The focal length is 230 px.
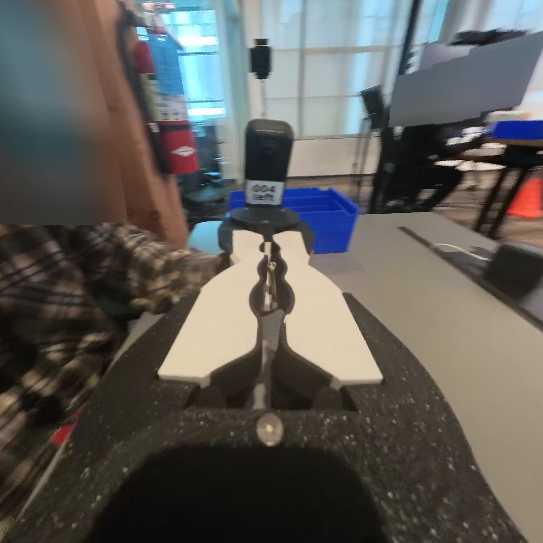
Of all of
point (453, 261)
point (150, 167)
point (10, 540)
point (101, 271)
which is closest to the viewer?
point (10, 540)

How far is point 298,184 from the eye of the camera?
14.331 feet

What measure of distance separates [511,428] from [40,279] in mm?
532

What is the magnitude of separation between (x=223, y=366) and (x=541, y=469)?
1.005 ft

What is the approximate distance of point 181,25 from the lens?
3432 mm

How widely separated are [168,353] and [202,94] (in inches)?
194.52

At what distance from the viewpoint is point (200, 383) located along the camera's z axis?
0.062 metres

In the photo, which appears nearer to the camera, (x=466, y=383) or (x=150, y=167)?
(x=466, y=383)

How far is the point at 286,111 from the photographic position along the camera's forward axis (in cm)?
428.6

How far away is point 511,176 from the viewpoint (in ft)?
11.488

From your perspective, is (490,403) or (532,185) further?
(532,185)

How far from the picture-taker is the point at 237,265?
0.111 metres

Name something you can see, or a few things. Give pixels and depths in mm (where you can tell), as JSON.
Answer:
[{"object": "small shiny nut", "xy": [271, 265]}, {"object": "black box", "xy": [511, 273], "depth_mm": 409}, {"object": "screw", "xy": [274, 289]}]

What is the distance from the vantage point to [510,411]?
231 mm

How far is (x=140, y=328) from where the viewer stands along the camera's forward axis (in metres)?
0.342

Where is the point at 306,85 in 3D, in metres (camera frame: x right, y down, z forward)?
(0.627, -3.343, 4.090)

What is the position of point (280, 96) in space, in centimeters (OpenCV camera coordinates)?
(15.7, -320.1, 415.6)

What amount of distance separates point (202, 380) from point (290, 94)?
523.3cm
